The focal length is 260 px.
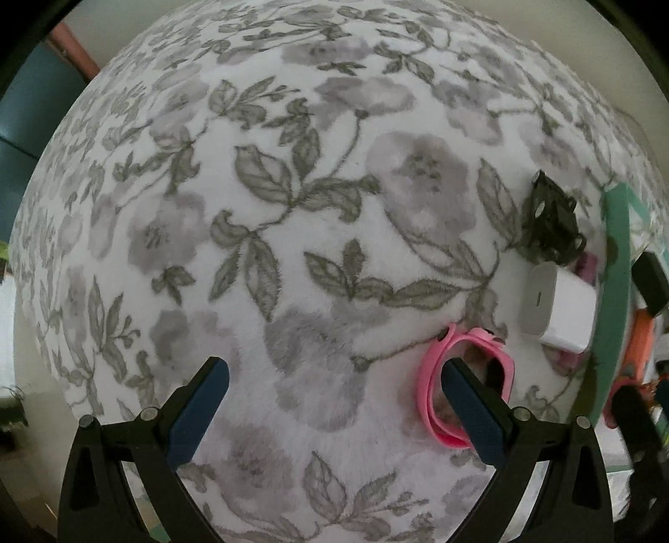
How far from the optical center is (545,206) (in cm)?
9.7

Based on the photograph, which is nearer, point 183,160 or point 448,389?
point 448,389

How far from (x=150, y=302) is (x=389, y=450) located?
0.548ft

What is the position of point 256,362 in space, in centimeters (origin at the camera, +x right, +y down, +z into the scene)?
(-4.0, 3.9, 12.6)

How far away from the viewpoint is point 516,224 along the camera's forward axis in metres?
0.125

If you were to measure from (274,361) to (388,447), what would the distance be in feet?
0.251

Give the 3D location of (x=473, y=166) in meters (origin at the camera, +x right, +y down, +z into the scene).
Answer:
(0.087, -0.075, 0.130)

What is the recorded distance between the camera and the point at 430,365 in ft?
0.367

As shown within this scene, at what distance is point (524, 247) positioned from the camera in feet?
0.403

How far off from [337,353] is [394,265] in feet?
0.172

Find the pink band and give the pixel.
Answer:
[426, 389]

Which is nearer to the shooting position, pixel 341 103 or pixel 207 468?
pixel 207 468

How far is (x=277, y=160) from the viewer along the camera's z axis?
0.453 feet

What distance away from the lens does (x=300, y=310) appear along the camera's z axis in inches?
5.02

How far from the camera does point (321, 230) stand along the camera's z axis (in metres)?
0.131

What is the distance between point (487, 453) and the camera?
0.204ft

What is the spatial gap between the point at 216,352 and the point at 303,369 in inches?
1.95

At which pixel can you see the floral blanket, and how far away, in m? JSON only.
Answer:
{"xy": [293, 209], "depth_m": 0.134}
